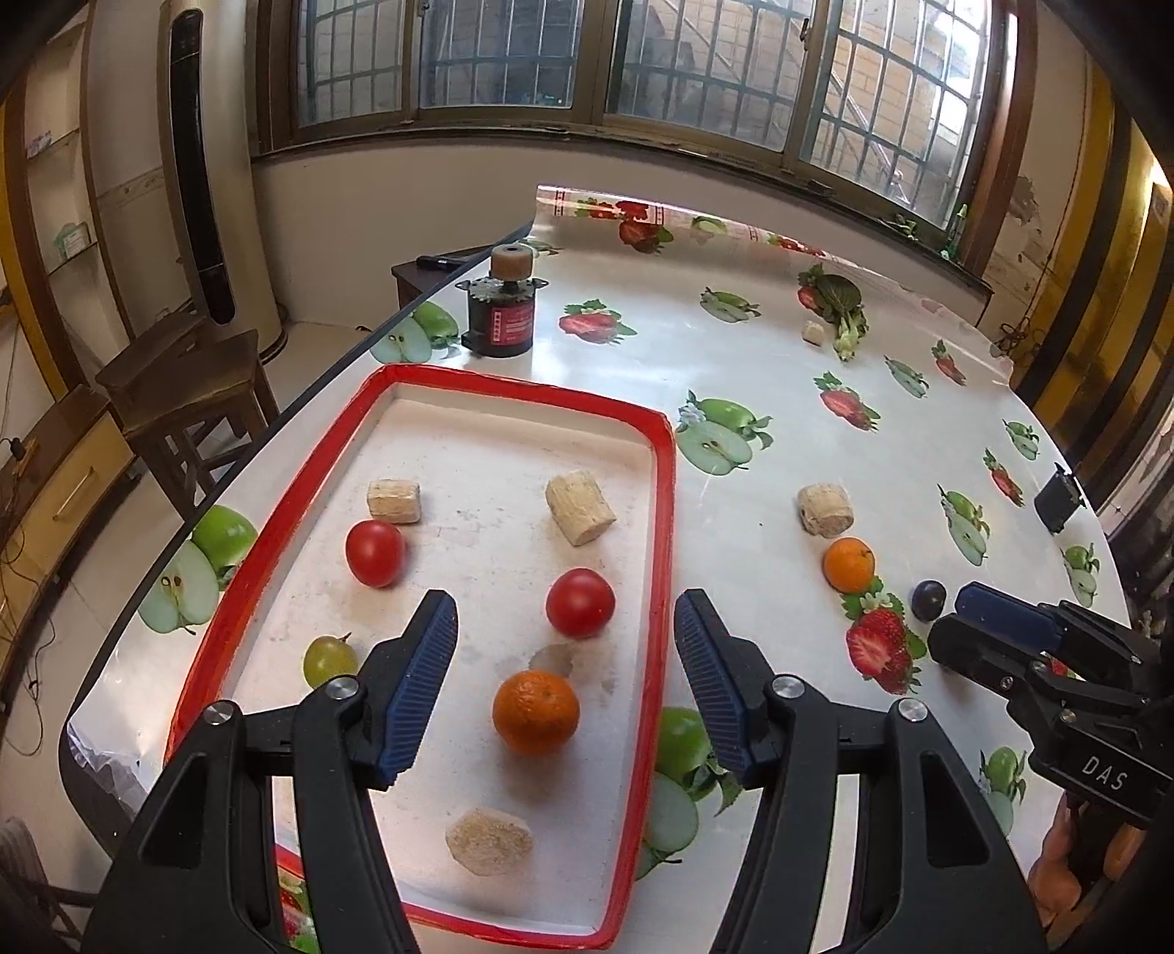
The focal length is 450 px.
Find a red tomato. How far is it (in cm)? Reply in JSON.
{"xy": [580, 601], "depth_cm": 20.0}
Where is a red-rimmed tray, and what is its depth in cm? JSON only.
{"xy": [483, 442], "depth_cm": 29.4}
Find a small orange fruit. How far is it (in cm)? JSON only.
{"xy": [536, 707], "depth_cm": 16.0}
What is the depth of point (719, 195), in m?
1.059
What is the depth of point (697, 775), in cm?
17.1
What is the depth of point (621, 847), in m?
0.135
